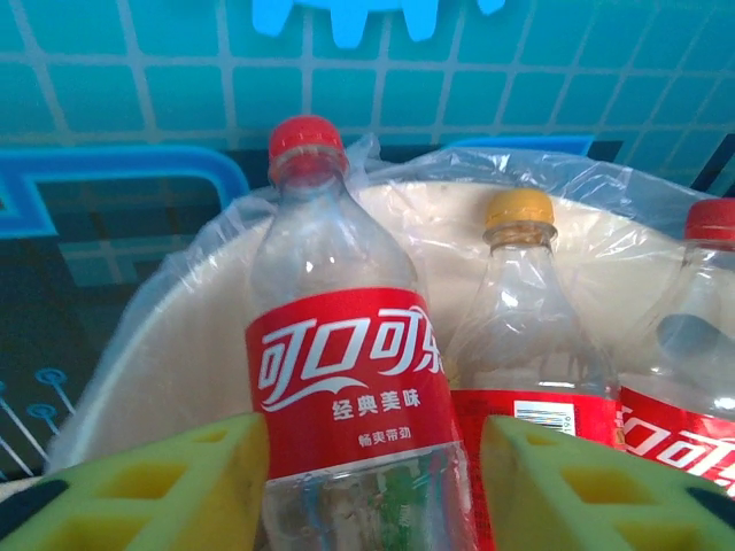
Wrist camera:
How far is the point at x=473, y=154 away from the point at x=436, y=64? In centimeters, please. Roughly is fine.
approx. 6 cm

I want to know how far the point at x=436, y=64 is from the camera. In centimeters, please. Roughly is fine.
approx. 23 cm

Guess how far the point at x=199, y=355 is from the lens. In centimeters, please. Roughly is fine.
approx. 15 cm

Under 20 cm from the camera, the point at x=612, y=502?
yes

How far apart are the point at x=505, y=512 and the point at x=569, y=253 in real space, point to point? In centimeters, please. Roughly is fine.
approx. 17 cm

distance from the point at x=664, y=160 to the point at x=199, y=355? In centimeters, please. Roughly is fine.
approx. 34 cm

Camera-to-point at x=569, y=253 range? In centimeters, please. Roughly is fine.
approx. 22 cm

